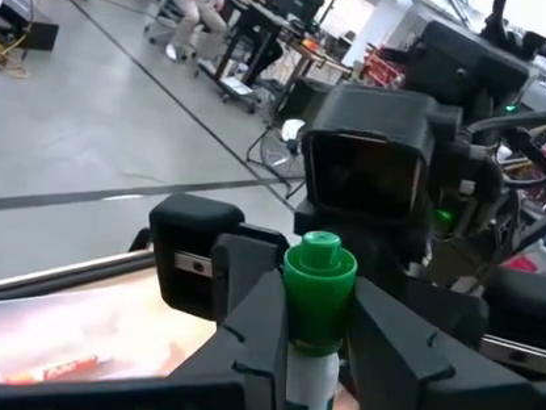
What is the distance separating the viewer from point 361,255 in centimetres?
17.3

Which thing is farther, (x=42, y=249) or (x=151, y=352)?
(x=42, y=249)

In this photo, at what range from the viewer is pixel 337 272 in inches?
3.78

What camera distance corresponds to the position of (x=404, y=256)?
0.177 metres

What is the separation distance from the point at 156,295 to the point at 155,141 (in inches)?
98.77

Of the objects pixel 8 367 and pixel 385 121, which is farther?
pixel 8 367

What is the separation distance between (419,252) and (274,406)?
0.440 ft

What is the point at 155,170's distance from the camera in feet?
8.935

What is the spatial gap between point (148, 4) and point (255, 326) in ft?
21.271

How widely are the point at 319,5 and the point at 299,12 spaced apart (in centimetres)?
19.9

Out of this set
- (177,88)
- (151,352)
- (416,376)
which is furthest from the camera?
(177,88)

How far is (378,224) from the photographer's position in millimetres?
179

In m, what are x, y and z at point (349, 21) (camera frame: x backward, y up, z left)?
(-4.896, 2.088, -0.878)

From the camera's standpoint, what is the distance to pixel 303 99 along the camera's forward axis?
3937 mm

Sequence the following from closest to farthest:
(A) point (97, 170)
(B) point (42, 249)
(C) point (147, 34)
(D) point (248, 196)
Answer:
(B) point (42, 249) < (A) point (97, 170) < (D) point (248, 196) < (C) point (147, 34)

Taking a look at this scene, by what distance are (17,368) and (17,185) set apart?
1.792m

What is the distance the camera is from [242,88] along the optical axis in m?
4.420

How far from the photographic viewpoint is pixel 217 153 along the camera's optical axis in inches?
132.90

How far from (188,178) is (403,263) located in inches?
107.59

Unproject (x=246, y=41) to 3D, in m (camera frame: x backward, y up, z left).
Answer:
(-4.388, 1.660, 0.272)

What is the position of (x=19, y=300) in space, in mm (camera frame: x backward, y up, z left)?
(-490, -110, 293)

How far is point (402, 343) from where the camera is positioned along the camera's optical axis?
6.9 centimetres

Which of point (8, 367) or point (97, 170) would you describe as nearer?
point (8, 367)
